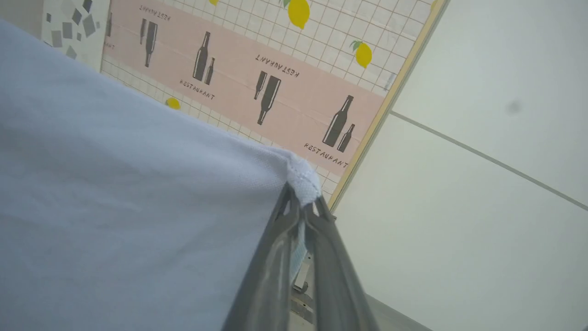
Quick one: depth of pixel (521, 70)? Roughly is fine. 0.70 m
How far off is pixel (538, 22) from whoever took this picture? Roughly is fine. 0.65 m
From where this photo was taken, how far away is pixel (451, 52)? Roughly is fine. 0.75 m
How far away does pixel (234, 99) sit from the point where this was shot? Roughly is fine. 0.85 m
Please report the distance between the lens and pixel (367, 205). Roughly is fine. 0.95 m
How much is the distance from pixel (538, 22) to pixel (451, 52)? Roughly is fine. 0.25 m
